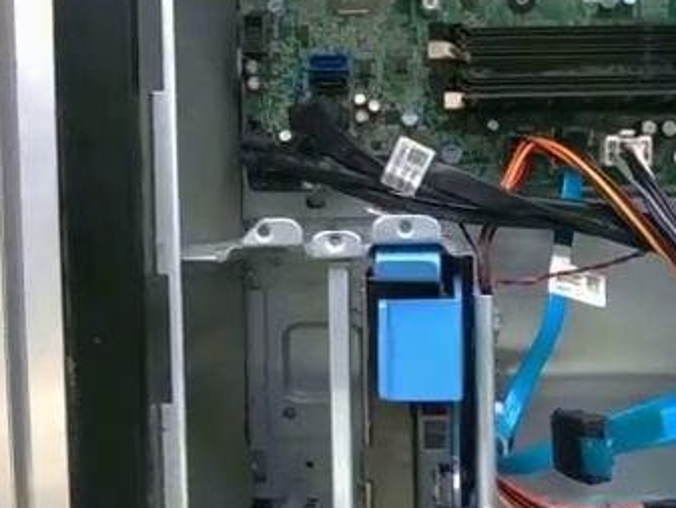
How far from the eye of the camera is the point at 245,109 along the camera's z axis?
34.7 cm

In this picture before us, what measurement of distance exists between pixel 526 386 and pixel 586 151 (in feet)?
0.327

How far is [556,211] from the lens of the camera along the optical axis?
274mm

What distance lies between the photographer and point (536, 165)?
30.9cm

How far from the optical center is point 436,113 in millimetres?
336

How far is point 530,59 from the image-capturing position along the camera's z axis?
1.061ft

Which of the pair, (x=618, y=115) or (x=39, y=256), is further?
(x=39, y=256)

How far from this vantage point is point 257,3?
0.344 meters

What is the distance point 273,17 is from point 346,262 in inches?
6.84

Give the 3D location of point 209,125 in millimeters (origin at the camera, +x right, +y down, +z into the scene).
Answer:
(-47, -48, 304)

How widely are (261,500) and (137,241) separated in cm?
20.6

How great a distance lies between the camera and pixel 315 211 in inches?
14.01

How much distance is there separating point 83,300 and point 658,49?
246mm

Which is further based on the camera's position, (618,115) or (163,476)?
(618,115)

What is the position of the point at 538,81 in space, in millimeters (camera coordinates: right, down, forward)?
(84, -72, 324)

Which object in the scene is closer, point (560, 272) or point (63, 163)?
point (63, 163)

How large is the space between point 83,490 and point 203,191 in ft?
0.404

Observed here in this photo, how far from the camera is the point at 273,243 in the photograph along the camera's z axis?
0.205 m

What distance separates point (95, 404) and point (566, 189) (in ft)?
0.605

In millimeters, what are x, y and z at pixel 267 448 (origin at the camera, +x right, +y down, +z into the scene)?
(-31, 88, 368)

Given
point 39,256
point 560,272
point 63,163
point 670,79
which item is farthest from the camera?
point 39,256

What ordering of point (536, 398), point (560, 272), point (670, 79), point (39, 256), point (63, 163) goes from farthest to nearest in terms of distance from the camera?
point (39, 256), point (536, 398), point (670, 79), point (560, 272), point (63, 163)

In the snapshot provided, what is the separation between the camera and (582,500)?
35.3 centimetres
